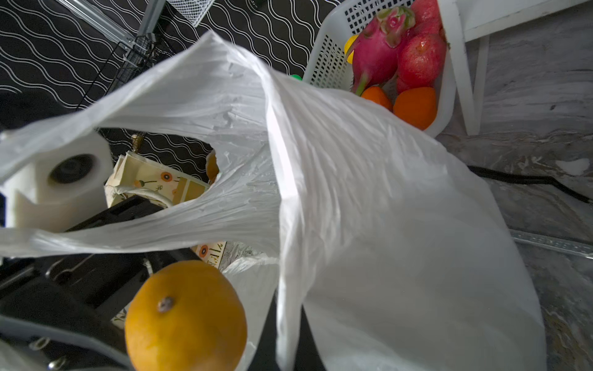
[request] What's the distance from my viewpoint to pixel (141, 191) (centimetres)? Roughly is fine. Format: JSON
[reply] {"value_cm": 45}
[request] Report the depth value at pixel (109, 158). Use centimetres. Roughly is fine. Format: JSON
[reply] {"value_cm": 12}
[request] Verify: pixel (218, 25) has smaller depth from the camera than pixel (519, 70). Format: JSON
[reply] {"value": false}
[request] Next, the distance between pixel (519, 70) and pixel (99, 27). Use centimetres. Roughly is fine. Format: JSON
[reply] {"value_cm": 98}
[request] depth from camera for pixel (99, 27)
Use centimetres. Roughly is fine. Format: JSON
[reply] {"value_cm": 62}
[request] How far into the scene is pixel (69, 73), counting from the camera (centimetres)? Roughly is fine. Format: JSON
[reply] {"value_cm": 58}
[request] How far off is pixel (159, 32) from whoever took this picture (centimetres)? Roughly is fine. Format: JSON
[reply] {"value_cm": 62}
